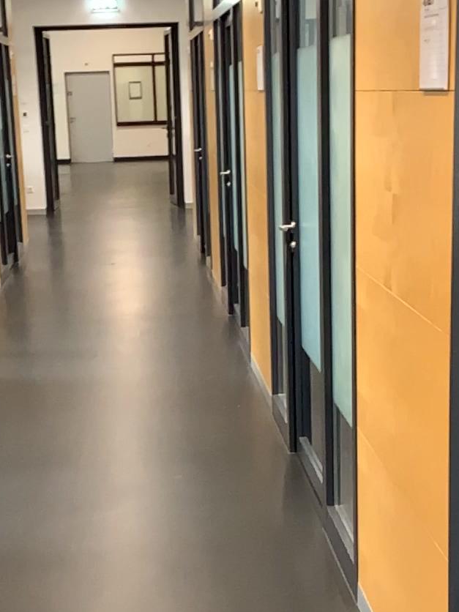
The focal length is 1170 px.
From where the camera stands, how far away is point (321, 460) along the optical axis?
16.0 feet

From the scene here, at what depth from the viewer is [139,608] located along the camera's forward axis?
363 cm

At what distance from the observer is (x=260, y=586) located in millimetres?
3765

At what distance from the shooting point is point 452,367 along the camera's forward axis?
2447 millimetres

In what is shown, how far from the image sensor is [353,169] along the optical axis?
299 centimetres

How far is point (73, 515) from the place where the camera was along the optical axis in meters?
4.43

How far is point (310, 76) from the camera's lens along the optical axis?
469 centimetres
